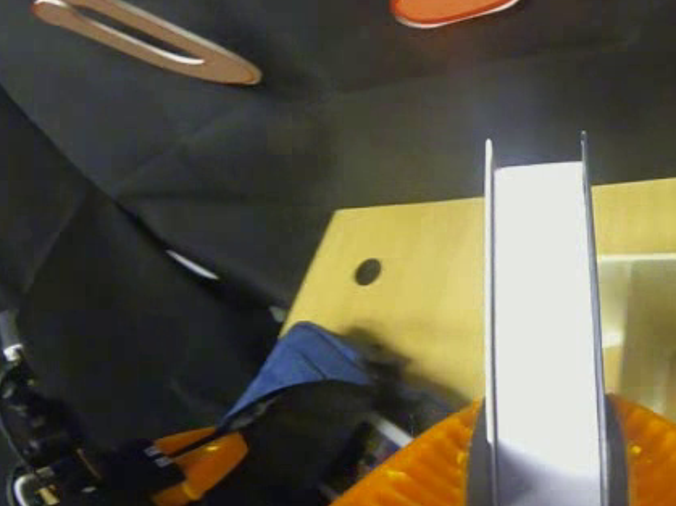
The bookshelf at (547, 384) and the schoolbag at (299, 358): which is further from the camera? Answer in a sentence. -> Comparing the bookshelf at (547, 384) with the schoolbag at (299, 358), the object at greater depth is the schoolbag.
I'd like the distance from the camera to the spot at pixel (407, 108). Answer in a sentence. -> The distance between the lens and the spot at pixel (407, 108) is 55.2 cm.
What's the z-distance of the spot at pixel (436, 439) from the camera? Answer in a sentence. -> In this image, the depth of the spot at pixel (436, 439) is roughly 12.6 cm.
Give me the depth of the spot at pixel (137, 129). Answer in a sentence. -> In camera coordinates, the spot at pixel (137, 129) has a depth of 76.0 cm.
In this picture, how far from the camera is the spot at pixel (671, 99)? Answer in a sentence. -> From the lens, the spot at pixel (671, 99) is about 40.0 cm away.
